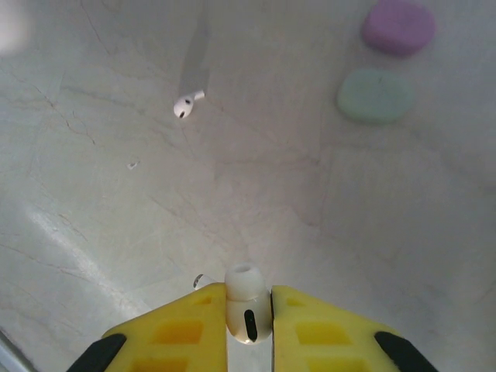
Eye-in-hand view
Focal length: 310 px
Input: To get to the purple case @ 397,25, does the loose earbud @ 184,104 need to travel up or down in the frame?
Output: up
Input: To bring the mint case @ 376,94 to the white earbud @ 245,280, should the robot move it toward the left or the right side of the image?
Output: left
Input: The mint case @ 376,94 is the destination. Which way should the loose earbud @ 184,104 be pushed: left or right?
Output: right
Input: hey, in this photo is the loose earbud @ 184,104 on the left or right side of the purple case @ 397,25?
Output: left
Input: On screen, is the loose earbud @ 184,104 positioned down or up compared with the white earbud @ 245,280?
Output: up
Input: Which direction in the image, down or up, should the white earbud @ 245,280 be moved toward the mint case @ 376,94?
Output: up
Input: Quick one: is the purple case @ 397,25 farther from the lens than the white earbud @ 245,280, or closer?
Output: farther
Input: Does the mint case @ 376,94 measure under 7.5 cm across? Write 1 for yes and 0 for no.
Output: 1
